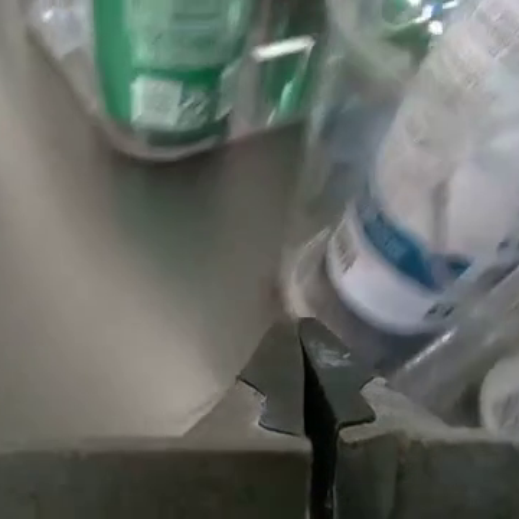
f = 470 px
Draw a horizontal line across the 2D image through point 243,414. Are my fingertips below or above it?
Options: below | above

above

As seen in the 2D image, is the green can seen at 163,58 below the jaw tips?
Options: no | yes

no

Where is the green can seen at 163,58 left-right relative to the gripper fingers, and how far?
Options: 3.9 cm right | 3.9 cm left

3.9 cm left

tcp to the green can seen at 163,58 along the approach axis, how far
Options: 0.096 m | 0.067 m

0.096 m

